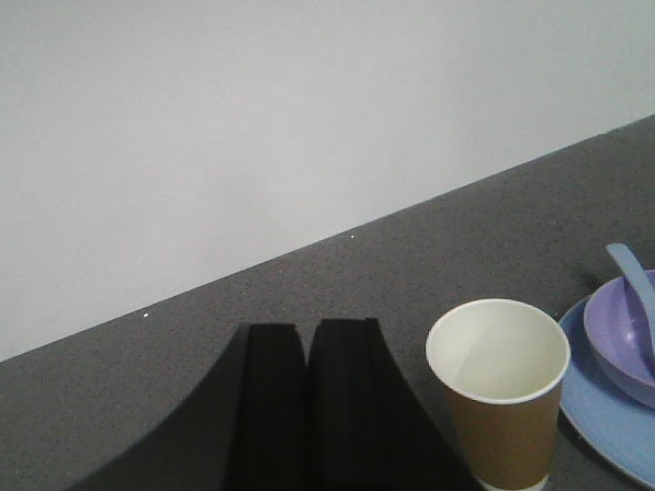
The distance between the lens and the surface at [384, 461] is 7.6 centimeters.
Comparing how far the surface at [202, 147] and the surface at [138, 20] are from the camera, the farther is the surface at [202, 147].
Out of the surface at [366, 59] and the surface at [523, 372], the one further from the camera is the surface at [366, 59].
